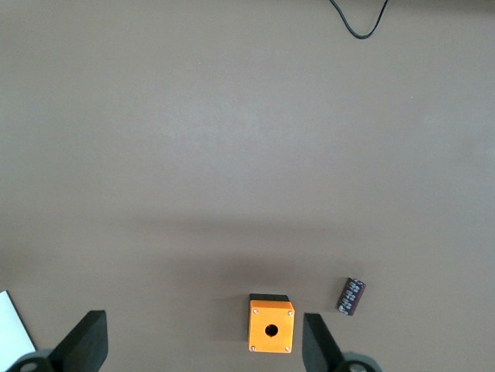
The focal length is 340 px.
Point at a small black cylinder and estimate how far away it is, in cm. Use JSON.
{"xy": [351, 296], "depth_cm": 59.0}
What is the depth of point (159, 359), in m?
0.63
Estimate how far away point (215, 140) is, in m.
0.58
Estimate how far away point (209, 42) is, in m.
0.57
